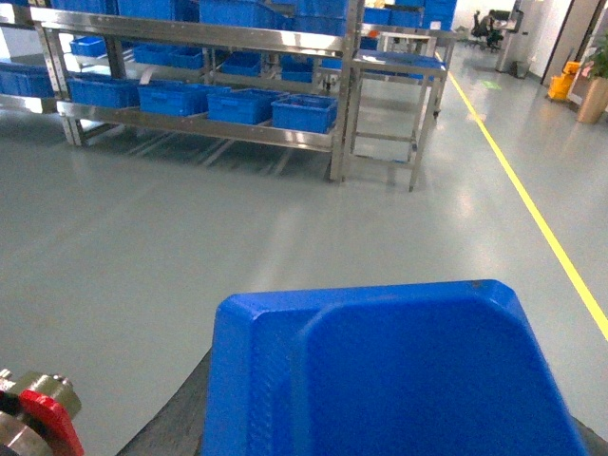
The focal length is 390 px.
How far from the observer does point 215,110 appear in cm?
246.9

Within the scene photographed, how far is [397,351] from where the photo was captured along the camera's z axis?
6.2 centimetres

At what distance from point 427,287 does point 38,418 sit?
41.5 cm

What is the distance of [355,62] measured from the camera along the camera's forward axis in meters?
2.239

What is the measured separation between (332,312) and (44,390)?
1.336 ft

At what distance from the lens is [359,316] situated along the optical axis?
2.36 inches

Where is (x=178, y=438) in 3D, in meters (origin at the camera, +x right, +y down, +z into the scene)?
(-0.023, 0.035, 0.066)

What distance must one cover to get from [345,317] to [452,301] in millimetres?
18

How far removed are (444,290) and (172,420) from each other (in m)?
0.053

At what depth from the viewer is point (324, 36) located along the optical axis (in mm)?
2069

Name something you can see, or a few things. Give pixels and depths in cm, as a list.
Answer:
- red-and-brass fitting (38, 418): 34.6 cm

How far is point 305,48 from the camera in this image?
6.946 feet

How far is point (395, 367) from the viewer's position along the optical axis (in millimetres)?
62

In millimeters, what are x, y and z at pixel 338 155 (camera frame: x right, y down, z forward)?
(179, -543, 2550)

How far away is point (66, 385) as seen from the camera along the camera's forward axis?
1.248 feet
